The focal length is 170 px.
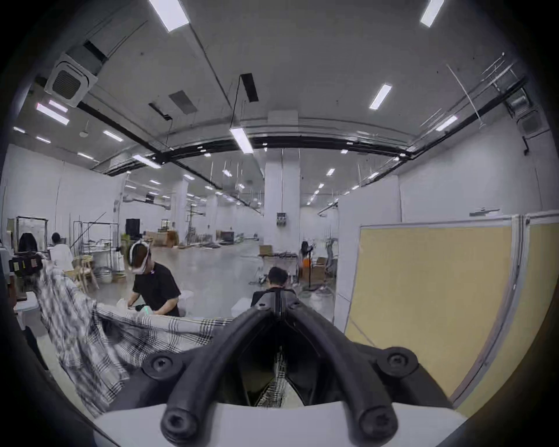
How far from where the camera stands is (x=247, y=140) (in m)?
3.466

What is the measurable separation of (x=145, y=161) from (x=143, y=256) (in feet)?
14.997

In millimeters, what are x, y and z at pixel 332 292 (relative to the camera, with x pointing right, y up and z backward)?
(1171, -1518, -3373)

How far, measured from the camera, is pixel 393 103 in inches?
139.01

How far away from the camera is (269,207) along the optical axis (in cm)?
457.2

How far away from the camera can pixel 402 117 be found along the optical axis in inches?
159.76

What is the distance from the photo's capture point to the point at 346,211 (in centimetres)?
179.7

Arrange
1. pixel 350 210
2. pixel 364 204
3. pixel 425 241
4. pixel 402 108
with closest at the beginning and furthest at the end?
pixel 425 241, pixel 364 204, pixel 350 210, pixel 402 108

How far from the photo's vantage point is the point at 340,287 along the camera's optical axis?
1.851m

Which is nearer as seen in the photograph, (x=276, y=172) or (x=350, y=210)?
(x=350, y=210)

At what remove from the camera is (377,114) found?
14.017 ft

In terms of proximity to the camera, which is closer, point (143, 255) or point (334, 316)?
point (143, 255)

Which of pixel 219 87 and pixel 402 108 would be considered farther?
pixel 402 108

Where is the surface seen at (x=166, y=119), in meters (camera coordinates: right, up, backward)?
(-4.131, 3.815, -4.336)

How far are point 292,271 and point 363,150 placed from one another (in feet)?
12.878

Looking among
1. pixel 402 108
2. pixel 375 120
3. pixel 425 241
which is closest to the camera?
pixel 425 241

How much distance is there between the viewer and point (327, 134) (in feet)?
13.226

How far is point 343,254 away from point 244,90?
194.40 inches

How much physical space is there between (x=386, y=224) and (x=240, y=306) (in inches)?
94.56

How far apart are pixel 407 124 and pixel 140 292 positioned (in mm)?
8323

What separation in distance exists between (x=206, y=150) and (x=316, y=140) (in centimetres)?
308.2

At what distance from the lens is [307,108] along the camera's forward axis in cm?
450.9

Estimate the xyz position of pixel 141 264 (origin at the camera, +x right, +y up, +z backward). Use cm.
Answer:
(-118.6, -34.6, -106.2)
